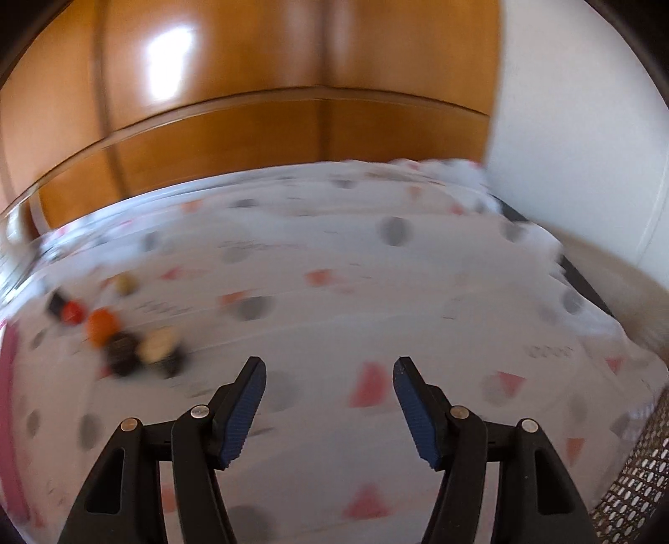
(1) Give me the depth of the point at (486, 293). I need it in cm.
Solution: ~22.2 cm
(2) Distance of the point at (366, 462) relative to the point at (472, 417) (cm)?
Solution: ~8.7 cm
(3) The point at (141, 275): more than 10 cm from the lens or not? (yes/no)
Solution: yes
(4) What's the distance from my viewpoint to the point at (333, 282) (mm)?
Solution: ~237 mm
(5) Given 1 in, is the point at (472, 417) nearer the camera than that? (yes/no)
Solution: no
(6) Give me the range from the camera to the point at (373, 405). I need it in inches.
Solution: ~6.1 in
